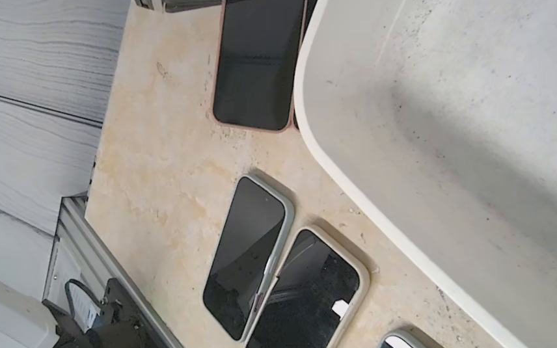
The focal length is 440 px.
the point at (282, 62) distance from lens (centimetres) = 40.3
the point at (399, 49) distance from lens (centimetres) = 33.4
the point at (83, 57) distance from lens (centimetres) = 68.6
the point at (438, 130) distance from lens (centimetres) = 31.5
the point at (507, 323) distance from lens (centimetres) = 21.9
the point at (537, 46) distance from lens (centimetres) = 27.6
